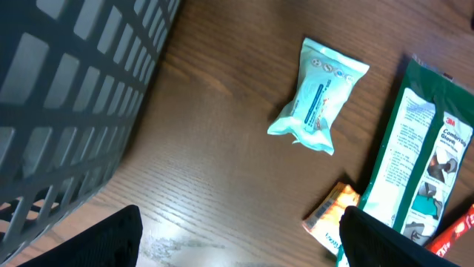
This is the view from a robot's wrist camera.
* **the grey basket near (81,45) horizontal offset from tool tip:** Left: 76 millimetres
* **the grey basket near (81,45) height off gripper centerline, wrist view:** Up: 60 millimetres
* **fingertip distance (the wipes packet near (331,71)):** 243 millimetres
